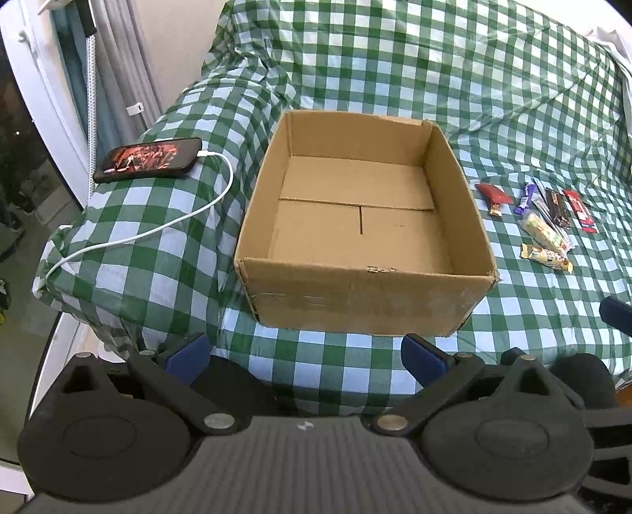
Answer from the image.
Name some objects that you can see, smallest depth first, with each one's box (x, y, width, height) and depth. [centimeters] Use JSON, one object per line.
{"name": "black smartphone", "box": [93, 138, 109, 45], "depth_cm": 33.6}
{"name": "yellow snack bar", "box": [521, 244, 52, 29], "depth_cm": 39.0}
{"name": "yellow snack bar", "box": [521, 211, 49, 48], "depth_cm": 44.0}
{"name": "cardboard box", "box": [235, 111, 263, 225], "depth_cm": 44.8}
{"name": "red snack packet", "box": [475, 183, 39, 21], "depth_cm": 49.1}
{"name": "purple candy bar", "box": [514, 183, 22, 32], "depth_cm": 49.4}

